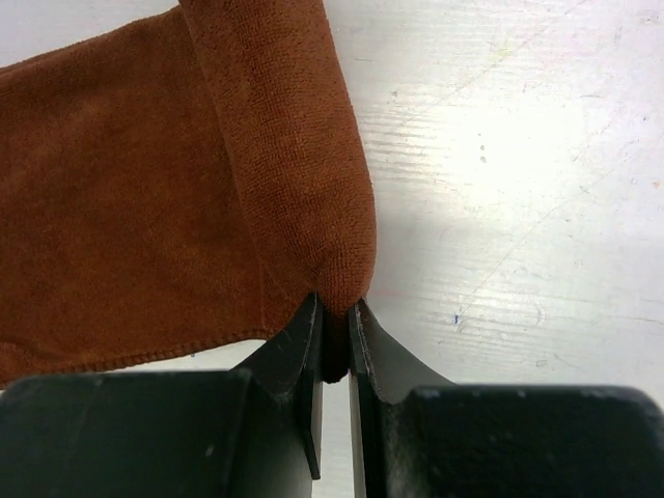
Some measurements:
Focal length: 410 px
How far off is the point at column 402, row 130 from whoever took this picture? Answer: 17.9 centimetres
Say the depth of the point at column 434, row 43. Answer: 17.3 centimetres
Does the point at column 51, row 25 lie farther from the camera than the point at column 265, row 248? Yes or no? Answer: yes
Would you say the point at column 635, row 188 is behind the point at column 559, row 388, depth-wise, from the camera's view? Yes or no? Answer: yes
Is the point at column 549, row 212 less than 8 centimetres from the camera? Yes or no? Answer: no
